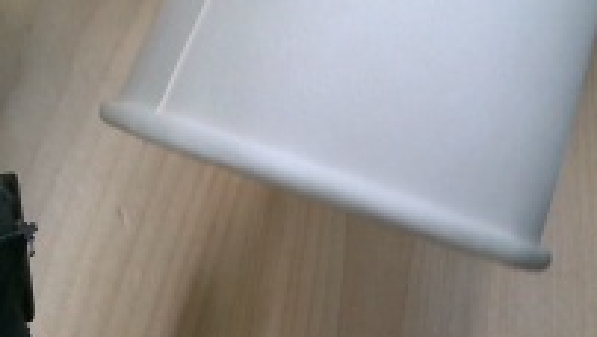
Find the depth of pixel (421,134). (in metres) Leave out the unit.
0.082

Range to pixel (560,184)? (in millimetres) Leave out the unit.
235

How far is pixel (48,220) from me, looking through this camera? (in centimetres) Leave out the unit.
18.7

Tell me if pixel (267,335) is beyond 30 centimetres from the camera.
no

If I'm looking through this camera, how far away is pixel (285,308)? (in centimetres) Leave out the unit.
19.1

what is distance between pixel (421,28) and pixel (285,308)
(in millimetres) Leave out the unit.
124

